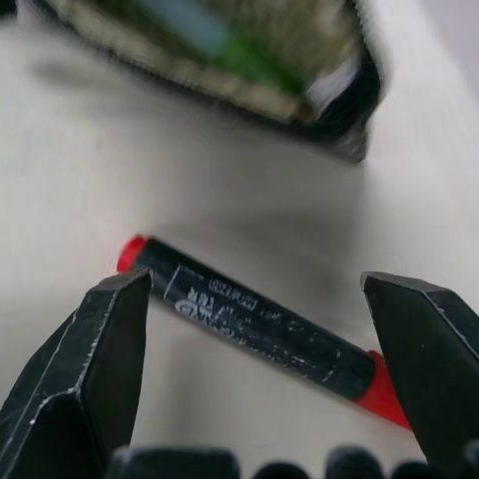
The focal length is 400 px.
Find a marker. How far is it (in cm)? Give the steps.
Location: (259, 325)
Edges: (257, 355), (282, 306)
Size in the image = √((282 − 257)² + (355 − 306)²) = 55 px
Real size ≈ 2.0 cm
Distance = focal length × real size / size in the image = 400 × 2.0 / 55 = 14.5 cm
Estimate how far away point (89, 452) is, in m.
0.06
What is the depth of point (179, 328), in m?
0.14
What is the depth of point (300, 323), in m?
0.14
